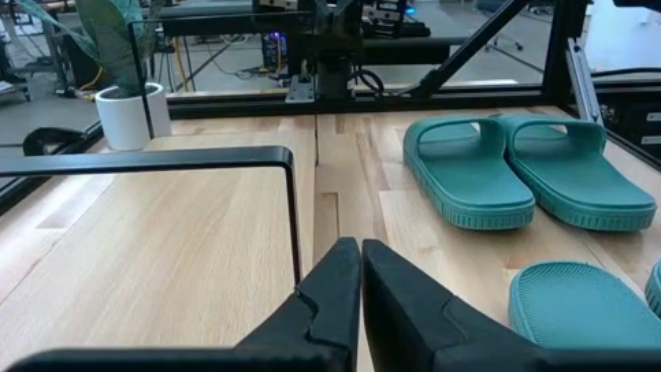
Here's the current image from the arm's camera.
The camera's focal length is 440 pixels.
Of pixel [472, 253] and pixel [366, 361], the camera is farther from pixel [472, 253].
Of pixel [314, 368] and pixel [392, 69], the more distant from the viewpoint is pixel [392, 69].
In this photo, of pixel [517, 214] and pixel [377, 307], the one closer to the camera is pixel [377, 307].
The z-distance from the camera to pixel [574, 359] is 3.6 centimetres.
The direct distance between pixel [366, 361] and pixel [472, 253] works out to 12.8 centimetres.
